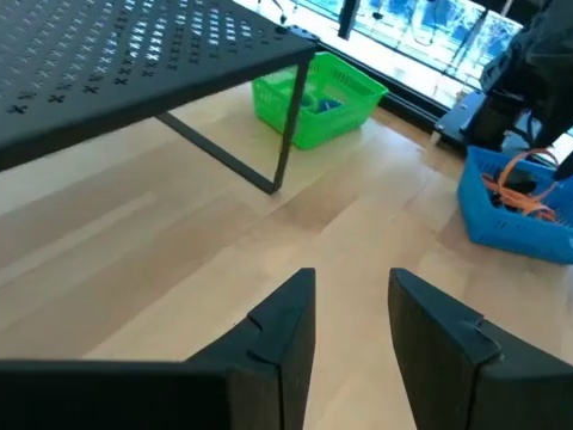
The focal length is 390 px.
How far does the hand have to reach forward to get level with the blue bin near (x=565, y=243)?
26.7 cm.
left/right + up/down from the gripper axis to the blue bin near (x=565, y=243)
24.7 cm to the right, 10.3 cm down.
